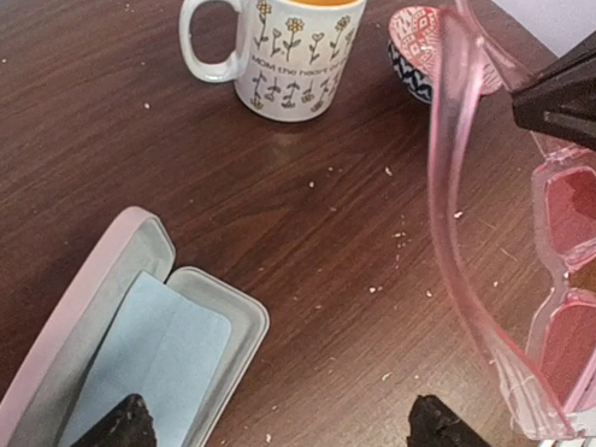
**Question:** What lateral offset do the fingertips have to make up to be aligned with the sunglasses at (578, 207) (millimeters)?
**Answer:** For the sunglasses at (578, 207): 145 mm to the right.

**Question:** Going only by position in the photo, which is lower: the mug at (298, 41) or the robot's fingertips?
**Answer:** The robot's fingertips are lower in the photo.

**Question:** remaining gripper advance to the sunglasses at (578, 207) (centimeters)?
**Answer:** Roughly 8.6 cm.

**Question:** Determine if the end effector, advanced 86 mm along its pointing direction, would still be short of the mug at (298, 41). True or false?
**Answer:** true

